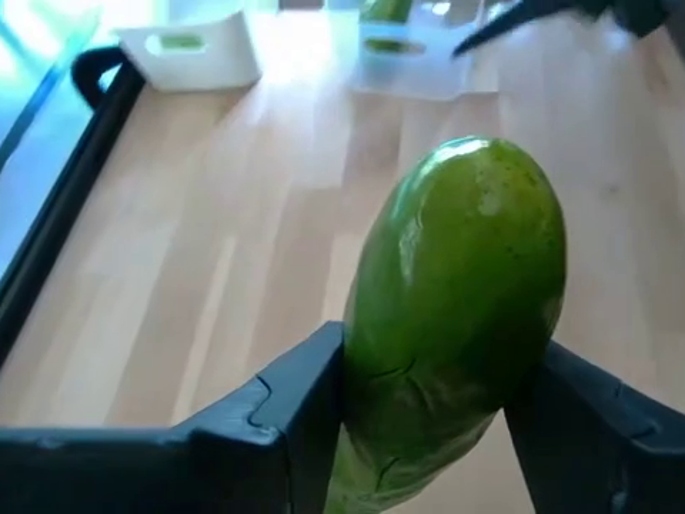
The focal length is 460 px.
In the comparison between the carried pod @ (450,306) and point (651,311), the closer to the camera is the carried pod @ (450,306).
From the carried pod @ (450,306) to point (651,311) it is 0.315 m.
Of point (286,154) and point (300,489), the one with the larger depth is point (286,154).
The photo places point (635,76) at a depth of 0.428 m.
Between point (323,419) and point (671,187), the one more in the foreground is point (323,419).
